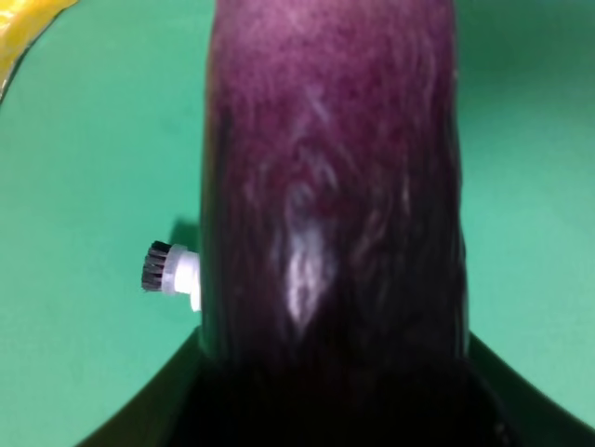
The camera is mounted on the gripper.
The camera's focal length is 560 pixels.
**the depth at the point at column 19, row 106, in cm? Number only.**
31

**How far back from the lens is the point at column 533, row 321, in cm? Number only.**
29

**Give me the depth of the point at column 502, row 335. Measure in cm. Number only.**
30

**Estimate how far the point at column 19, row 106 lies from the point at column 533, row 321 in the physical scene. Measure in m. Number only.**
0.30

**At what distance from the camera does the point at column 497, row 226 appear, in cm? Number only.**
29

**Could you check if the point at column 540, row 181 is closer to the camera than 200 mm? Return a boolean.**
false

